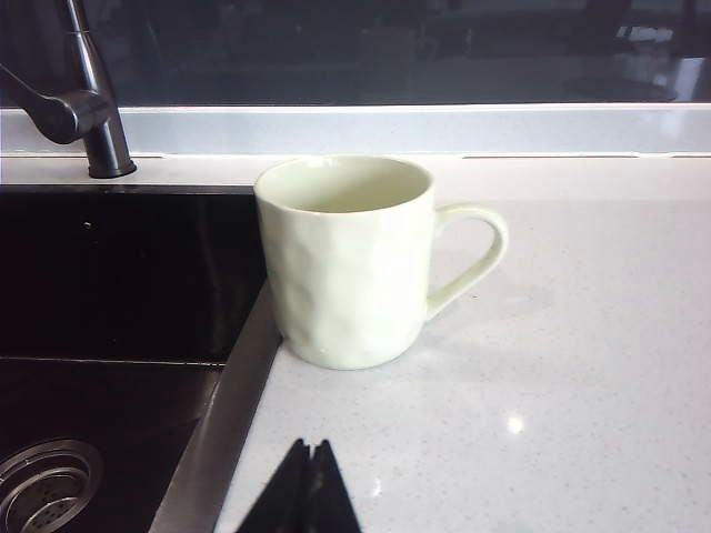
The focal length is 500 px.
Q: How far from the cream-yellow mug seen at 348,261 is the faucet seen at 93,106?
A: They're about 40.6 centimetres apart.
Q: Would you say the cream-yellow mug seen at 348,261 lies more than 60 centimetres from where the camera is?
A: no
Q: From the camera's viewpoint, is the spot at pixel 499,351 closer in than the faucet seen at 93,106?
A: yes
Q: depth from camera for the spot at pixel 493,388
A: It's 25.3 centimetres away.
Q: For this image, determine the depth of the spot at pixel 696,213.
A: About 43.1 centimetres.
